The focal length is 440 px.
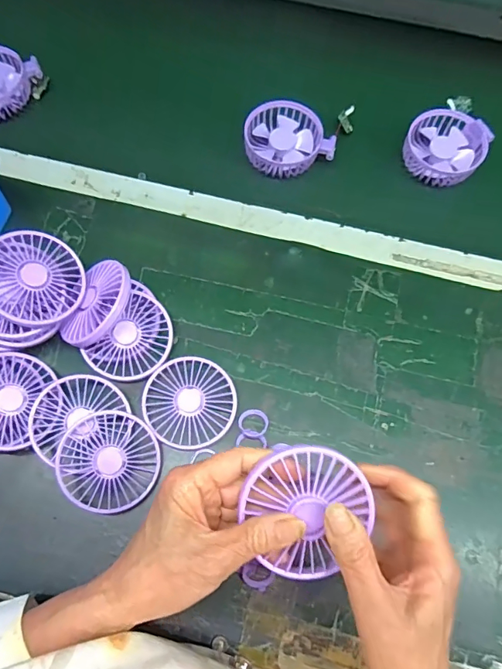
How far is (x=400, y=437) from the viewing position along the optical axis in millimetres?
416

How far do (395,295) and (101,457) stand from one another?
0.329 meters

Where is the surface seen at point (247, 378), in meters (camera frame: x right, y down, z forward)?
(-0.004, 0.044, 0.427)

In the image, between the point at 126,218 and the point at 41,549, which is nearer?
the point at 41,549

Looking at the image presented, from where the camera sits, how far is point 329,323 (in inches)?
17.87

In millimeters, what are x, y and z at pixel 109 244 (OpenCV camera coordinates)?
(-151, -94, 470)

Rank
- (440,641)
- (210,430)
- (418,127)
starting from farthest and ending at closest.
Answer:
(418,127)
(210,430)
(440,641)

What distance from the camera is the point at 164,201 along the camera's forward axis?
0.499 metres

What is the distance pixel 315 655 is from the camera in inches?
13.56

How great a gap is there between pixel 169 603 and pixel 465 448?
0.306m

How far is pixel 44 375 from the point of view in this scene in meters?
0.400

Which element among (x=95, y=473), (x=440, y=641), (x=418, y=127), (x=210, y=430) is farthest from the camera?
(x=418, y=127)

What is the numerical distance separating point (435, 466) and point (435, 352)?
0.113m

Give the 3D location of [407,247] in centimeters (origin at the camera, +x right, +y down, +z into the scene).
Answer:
(16.9, -9.2, 50.2)

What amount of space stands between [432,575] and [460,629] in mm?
168

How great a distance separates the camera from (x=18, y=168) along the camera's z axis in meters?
0.491

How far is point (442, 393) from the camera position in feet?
1.427

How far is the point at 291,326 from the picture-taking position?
0.450m

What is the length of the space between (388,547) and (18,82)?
0.629m

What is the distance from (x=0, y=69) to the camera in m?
0.558

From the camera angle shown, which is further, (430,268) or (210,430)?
(430,268)

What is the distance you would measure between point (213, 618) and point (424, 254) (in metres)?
0.418
